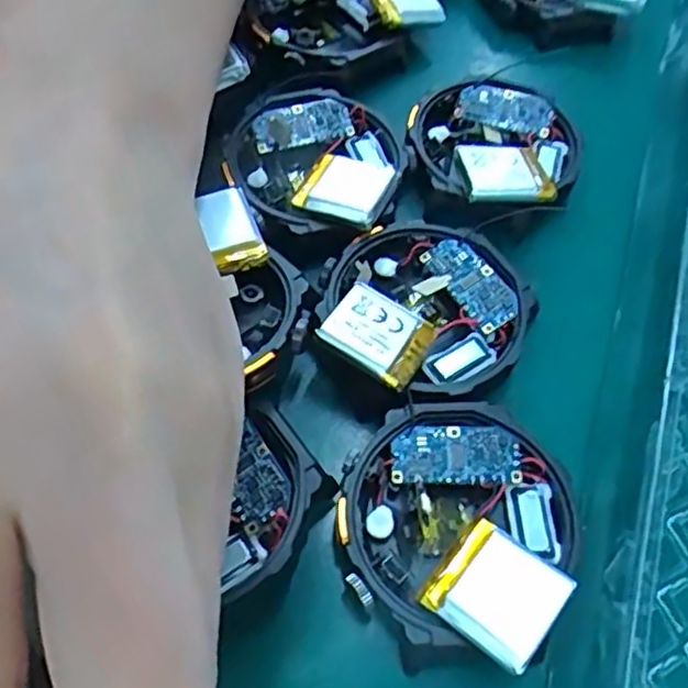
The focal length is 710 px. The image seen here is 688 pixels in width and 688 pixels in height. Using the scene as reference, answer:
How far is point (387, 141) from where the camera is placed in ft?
0.661

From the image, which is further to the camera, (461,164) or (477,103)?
(477,103)

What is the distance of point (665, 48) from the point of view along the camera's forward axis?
24.5 centimetres

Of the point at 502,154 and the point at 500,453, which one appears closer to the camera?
the point at 500,453

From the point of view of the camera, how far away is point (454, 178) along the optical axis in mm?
192

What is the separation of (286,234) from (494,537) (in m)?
0.089

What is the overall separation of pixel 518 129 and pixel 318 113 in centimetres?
5.9

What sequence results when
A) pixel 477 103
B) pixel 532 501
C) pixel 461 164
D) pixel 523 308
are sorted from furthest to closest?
pixel 477 103
pixel 461 164
pixel 523 308
pixel 532 501

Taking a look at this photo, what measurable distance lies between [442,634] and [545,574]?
24 millimetres

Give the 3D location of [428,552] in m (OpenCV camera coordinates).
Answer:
(0.018, 0.044, 0.149)

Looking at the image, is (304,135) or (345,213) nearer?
(345,213)

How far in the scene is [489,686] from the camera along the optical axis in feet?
0.461

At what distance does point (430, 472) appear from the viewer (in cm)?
15.3

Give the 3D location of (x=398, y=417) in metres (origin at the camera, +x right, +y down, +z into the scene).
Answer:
(0.012, 0.016, 0.157)

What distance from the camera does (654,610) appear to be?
0.463 feet

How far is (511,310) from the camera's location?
0.171m

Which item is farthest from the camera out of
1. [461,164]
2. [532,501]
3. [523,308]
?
[461,164]

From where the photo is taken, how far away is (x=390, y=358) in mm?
157

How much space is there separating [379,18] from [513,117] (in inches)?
2.14

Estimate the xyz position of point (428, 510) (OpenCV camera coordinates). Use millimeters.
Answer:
(18, 35, 151)

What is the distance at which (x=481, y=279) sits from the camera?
0.580 ft

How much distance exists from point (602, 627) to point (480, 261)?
3.43 inches

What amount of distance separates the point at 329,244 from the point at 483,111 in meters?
0.070
